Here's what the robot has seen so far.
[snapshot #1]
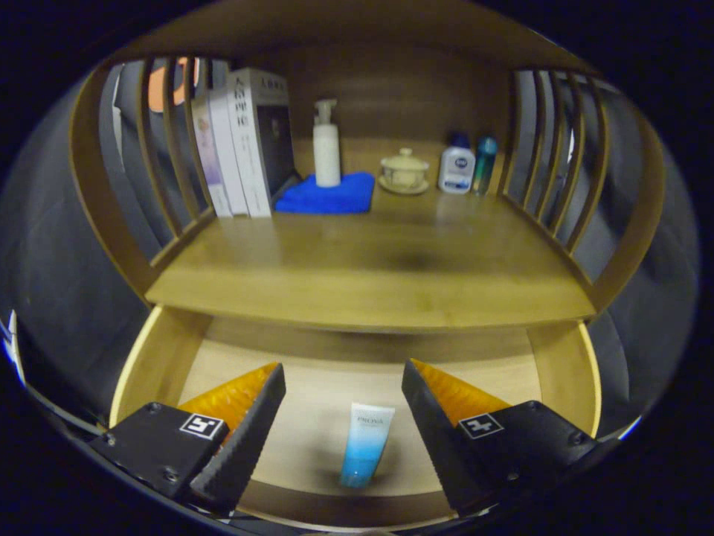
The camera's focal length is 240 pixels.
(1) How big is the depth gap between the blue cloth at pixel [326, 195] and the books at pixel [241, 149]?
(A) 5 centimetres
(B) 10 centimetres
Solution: B
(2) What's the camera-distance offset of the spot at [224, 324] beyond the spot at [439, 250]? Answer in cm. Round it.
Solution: 5 centimetres.
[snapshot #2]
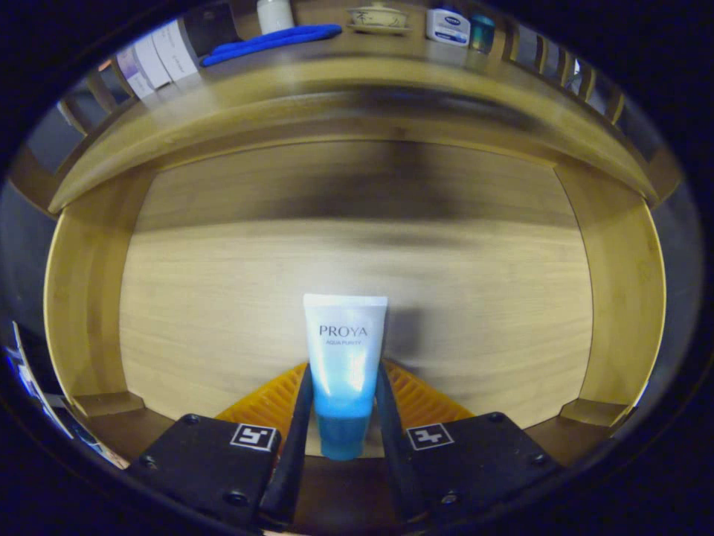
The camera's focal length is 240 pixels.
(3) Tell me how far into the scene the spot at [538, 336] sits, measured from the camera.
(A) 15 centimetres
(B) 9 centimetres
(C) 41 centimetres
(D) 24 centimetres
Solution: A
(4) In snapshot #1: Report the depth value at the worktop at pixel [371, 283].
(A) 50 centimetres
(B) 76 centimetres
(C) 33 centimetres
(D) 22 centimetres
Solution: D
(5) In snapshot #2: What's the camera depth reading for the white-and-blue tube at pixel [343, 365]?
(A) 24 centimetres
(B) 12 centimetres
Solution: B
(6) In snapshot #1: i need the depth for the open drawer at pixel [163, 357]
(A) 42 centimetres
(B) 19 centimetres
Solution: B
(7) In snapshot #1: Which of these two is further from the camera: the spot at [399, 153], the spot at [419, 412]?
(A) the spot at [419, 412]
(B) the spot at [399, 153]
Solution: B
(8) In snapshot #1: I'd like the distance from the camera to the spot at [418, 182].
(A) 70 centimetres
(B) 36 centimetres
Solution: B
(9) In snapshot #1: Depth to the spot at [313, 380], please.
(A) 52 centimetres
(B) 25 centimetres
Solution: B
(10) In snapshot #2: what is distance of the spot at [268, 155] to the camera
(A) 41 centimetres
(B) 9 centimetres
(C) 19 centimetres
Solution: C
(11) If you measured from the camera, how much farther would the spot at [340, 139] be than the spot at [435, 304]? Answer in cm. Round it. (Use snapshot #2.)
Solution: 4 centimetres.
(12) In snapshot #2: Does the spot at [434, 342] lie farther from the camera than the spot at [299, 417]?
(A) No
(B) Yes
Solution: B
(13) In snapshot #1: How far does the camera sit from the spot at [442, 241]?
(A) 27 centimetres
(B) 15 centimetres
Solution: A
